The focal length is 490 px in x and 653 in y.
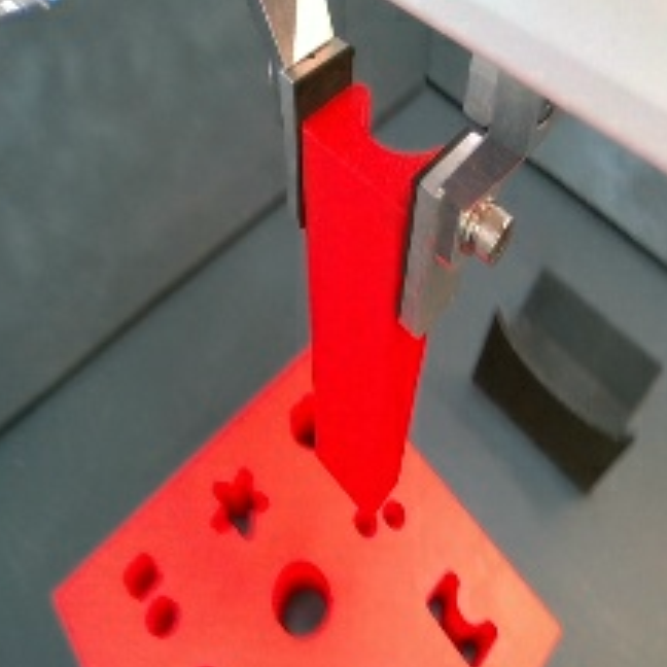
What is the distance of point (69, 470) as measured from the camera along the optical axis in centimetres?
39.3

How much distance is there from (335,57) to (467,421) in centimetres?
33.1

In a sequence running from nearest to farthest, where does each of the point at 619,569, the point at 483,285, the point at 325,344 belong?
the point at 325,344, the point at 619,569, the point at 483,285

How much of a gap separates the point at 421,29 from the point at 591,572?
495mm

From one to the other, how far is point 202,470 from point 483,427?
0.236 metres

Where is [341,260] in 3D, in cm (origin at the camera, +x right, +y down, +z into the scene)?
(0.2, -1.6, 14.4)

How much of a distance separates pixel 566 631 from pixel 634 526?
9.2 centimetres

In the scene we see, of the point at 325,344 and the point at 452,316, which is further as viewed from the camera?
the point at 452,316

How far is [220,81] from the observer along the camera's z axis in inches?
18.97

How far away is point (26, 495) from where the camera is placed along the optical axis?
1.255ft

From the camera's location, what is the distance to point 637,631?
1.132 feet

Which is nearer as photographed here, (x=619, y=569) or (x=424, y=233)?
(x=424, y=233)

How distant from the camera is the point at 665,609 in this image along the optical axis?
0.352m

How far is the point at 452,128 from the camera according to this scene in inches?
23.42

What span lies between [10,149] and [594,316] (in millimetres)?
510

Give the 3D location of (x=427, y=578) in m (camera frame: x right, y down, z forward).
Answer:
(0.062, 0.121, 0.313)

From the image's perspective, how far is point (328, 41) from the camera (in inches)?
5.29

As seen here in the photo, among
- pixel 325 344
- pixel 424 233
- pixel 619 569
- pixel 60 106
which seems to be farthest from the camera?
pixel 60 106

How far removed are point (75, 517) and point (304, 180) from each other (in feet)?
1.102

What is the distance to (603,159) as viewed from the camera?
0.524m

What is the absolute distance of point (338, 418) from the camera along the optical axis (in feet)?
0.658

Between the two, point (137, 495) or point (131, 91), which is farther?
point (131, 91)

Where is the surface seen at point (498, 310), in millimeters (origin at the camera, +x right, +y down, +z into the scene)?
(131, -14, 383)
